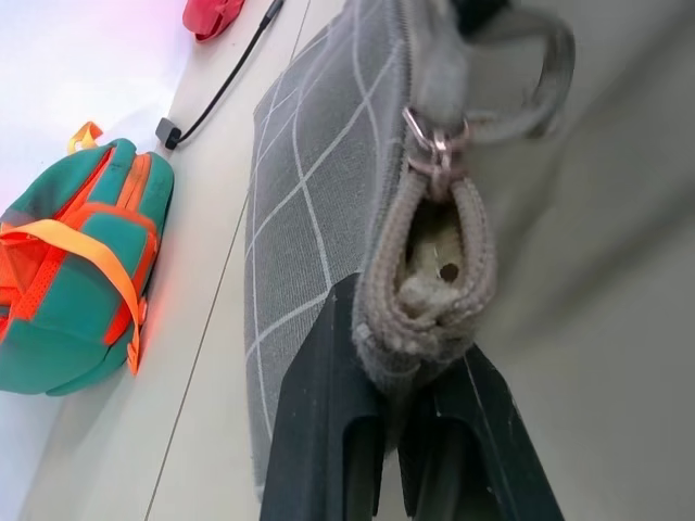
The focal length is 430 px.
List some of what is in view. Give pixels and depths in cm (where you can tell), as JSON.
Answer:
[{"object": "teal-and-orange bag", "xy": [75, 272], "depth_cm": 29.9}, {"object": "small metal ring", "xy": [438, 145]}, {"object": "pink pouch", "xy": [211, 14]}, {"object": "black cable", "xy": [218, 91]}, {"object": "grey plaid pouch", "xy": [315, 206], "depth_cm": 13.2}]

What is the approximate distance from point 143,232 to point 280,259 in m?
0.257

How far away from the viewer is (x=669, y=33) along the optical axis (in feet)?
0.371

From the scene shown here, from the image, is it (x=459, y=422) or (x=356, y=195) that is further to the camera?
(x=356, y=195)

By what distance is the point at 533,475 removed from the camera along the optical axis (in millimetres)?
55

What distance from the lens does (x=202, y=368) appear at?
0.262 metres

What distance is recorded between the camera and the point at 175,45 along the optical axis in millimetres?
638

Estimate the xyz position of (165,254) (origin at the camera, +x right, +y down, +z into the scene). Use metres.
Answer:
(-0.164, -0.007, 0.384)

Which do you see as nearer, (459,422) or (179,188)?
(459,422)

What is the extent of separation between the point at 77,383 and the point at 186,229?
0.159m

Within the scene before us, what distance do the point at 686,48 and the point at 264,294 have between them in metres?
0.135

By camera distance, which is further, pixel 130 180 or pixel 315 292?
pixel 130 180

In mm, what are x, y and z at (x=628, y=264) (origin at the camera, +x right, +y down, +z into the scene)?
(72, 0, 107)

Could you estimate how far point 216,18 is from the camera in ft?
1.651

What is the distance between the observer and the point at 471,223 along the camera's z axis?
0.206ft

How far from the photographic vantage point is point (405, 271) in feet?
0.212

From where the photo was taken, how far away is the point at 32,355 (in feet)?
1.013

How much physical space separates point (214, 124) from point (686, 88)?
0.395 meters
